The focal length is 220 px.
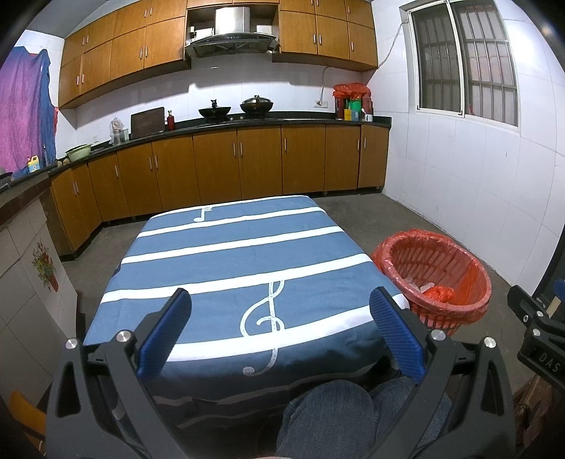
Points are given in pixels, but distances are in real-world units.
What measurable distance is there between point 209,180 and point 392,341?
189.7 cm

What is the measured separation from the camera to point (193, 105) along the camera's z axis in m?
1.88

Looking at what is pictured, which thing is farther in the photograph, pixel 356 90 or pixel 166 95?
pixel 356 90

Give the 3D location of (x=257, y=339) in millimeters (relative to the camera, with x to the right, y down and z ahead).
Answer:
(-32, 144, 264)

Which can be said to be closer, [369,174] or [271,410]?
[271,410]

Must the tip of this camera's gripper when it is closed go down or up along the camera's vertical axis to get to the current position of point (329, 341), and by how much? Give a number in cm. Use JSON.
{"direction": "down", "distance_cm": 11.6}

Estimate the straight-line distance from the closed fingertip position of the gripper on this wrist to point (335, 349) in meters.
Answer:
0.20

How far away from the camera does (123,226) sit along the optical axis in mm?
1718

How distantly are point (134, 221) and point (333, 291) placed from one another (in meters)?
2.15

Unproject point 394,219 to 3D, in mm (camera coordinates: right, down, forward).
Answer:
(979, -101, 1689)

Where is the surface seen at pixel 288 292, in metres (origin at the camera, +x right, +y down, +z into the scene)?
(0.012, 0.099, 0.342)

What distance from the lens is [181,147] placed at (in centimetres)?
158.9

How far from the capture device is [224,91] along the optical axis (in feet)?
6.19

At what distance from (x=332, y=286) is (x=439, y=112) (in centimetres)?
187.0

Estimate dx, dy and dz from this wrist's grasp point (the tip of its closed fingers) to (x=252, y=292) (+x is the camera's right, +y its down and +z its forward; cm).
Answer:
(-4.7, 6.6, 21.4)

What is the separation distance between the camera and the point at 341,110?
2.12m

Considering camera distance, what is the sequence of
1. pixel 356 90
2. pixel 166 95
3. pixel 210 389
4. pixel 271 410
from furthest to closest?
1. pixel 356 90
2. pixel 166 95
3. pixel 271 410
4. pixel 210 389

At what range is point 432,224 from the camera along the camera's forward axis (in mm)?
1586

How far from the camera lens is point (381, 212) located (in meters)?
1.82

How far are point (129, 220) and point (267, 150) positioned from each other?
1534 millimetres

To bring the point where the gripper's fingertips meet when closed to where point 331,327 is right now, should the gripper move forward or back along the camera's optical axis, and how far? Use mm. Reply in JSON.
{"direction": "forward", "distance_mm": 149}

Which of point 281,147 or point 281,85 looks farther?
point 281,85

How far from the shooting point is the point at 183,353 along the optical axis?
23.3 cm

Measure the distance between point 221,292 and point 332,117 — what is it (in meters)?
2.50

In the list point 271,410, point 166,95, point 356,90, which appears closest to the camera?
point 271,410

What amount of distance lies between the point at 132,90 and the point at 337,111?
235.1 cm

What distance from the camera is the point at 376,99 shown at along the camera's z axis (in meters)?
1.94
